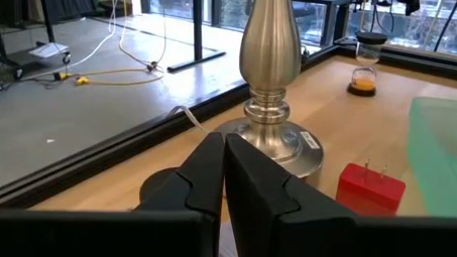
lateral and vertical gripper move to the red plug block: right: 5.3 inches, down: 4.4 inches
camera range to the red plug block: 10.3 inches
